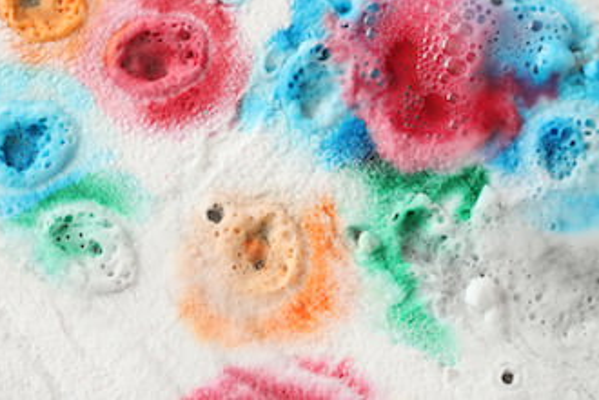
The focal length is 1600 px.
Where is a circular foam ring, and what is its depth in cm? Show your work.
Pixel: (158, 55)
Opposite edges: (106, 68), (209, 44)
Apparent size = sqrt((209 - 106)**2 + (68 - 44)**2) = 106 px
Physical size ~ 3.6 cm
Distance from the camera = focal length * physical size / apparent size = 1600 * 3.6 / 106 = 54.3 cm
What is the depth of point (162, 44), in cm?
54.2
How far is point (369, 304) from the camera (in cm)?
51.4
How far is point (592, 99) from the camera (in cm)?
53.9
